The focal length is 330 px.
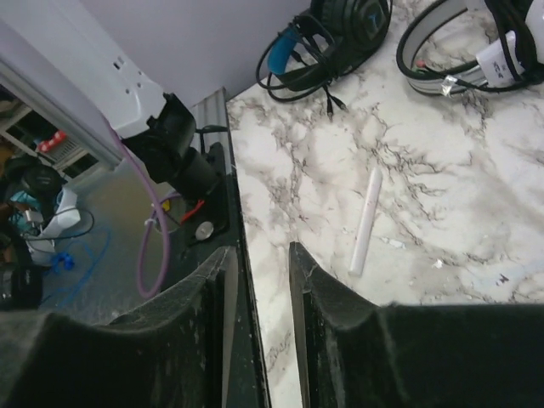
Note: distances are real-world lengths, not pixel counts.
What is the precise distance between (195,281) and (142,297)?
0.061ft

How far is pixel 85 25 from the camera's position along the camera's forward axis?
0.325 m

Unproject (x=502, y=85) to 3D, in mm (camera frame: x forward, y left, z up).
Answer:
(332, -231, 122)

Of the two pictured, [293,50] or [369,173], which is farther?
[293,50]

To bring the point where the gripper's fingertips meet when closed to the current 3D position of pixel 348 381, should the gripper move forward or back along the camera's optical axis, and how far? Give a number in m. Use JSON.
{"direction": "back", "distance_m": 0.089}

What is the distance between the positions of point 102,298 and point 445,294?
0.457 m

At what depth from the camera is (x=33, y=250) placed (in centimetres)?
59.4

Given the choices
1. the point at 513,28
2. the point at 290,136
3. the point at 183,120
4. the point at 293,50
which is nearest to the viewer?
the point at 513,28

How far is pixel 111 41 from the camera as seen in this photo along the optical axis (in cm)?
35.3

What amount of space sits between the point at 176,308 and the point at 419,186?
304 millimetres

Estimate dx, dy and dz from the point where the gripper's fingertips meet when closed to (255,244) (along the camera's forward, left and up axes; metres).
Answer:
(0.251, 0.017, -0.026)

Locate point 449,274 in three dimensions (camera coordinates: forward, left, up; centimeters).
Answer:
(27.1, -14.3, -5.5)

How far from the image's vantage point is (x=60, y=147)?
220.0 cm

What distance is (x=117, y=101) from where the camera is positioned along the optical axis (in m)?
0.367

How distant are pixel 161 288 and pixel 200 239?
359 mm

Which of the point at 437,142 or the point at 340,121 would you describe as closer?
the point at 437,142

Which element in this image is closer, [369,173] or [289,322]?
[289,322]

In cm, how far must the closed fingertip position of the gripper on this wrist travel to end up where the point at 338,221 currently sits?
22.1

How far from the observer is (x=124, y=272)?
19.68 inches

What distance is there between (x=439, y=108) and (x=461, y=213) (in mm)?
146

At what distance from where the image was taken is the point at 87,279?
0.543 meters

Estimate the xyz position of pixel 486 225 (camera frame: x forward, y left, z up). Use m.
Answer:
(0.278, -0.178, -0.016)

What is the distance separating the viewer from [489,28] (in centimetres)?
41.1

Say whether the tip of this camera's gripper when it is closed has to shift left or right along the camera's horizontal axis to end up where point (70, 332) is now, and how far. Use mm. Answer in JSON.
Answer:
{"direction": "left", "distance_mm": 20}

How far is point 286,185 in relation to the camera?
43.2cm

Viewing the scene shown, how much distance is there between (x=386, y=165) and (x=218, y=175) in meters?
0.248

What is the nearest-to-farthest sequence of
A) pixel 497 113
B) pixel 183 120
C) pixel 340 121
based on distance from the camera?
1. pixel 497 113
2. pixel 183 120
3. pixel 340 121
